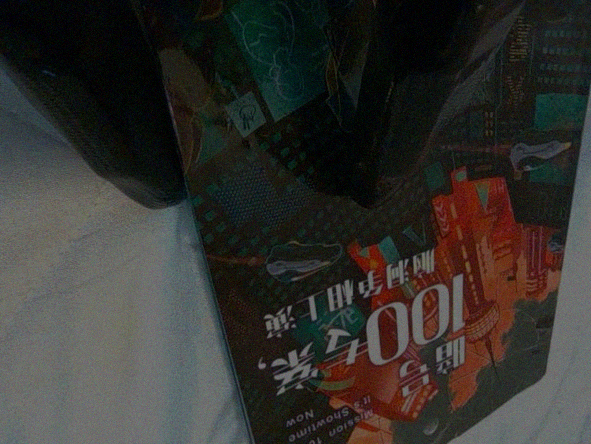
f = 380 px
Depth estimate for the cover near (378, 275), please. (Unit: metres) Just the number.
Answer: 0.120
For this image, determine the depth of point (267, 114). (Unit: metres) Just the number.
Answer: 0.094
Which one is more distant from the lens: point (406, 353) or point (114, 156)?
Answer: point (406, 353)
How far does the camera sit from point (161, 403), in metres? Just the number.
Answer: 0.111
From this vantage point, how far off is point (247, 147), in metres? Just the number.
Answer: 0.094
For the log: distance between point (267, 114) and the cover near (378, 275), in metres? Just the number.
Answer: 0.061
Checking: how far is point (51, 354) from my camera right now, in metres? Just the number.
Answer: 0.097
